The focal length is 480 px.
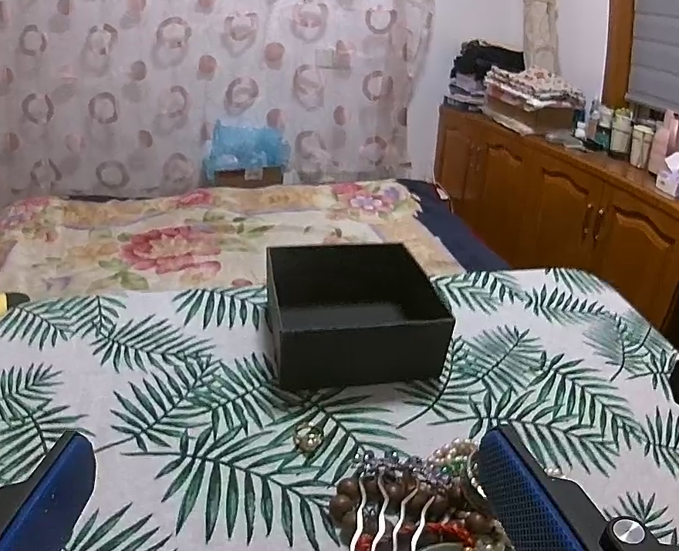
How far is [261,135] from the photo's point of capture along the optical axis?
2105 mm

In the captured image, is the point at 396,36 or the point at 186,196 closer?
the point at 186,196

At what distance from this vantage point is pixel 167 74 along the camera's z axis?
1881 millimetres

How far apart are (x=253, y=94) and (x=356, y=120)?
0.502m

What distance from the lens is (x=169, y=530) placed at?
0.228m

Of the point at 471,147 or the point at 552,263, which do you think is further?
the point at 471,147

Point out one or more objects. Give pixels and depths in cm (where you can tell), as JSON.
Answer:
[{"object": "small ring", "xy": [307, 434]}, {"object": "metal hair comb", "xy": [388, 522], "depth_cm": 23.8}, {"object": "bed", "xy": [211, 230], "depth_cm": 129.0}]

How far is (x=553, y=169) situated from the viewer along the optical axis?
1.605m

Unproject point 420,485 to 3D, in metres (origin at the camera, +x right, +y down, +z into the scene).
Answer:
(0.050, 0.122, 0.257)

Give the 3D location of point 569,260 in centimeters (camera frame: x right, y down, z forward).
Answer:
(82.5, -6.3, 156.2)

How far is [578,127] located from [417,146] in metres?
0.888

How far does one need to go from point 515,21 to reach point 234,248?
1997mm

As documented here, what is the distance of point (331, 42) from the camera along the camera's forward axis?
201.9 centimetres

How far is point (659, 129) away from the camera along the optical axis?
1362mm

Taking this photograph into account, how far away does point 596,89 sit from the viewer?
177.3cm

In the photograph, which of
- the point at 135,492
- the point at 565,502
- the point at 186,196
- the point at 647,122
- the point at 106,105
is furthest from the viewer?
the point at 106,105

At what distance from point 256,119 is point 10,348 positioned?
194.1cm

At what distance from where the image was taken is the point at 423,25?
2072mm
